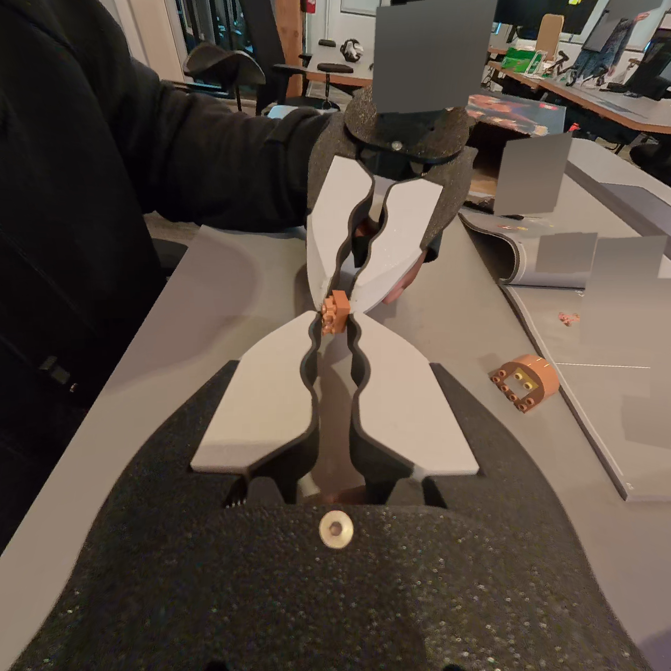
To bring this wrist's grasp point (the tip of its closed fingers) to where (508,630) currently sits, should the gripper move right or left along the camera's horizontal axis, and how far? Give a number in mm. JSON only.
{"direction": "right", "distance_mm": 25}

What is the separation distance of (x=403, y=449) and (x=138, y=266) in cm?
26.4

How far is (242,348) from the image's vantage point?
0.211 m

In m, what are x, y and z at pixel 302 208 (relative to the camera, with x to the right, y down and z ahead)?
(-0.034, -0.129, 0.285)

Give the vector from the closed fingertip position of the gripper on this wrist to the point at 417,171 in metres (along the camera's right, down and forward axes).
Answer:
(0.046, -0.083, 0.015)

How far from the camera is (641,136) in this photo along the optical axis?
2684 millimetres

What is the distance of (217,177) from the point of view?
0.893 feet

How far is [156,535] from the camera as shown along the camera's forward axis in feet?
0.169

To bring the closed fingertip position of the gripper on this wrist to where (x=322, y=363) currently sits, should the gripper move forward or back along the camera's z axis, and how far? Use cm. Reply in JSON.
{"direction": "forward", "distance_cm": 6.5}

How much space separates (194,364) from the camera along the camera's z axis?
19.9cm

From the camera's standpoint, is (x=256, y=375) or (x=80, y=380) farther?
(x=80, y=380)

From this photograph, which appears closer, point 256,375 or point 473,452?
point 473,452

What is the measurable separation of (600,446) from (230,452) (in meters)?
0.232

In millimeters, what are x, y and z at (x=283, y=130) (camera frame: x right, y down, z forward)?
(-46, -184, 253)

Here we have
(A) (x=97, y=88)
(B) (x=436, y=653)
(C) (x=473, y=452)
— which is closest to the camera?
(B) (x=436, y=653)

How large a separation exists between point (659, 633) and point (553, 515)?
0.544 ft

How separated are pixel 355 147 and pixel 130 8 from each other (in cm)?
350.2

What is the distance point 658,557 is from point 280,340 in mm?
229

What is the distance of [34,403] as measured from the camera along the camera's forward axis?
0.146 metres

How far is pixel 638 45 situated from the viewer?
392.3 cm

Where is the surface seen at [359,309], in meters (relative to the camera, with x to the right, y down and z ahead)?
(0.013, -0.014, 0.147)

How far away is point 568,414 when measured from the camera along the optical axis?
199mm

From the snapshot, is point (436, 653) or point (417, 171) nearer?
point (436, 653)

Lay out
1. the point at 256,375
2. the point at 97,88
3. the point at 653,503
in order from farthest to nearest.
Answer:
1. the point at 97,88
2. the point at 653,503
3. the point at 256,375

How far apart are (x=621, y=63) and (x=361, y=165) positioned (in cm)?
631.0

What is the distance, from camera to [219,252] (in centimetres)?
28.0

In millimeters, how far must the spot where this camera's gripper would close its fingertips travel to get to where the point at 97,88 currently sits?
276
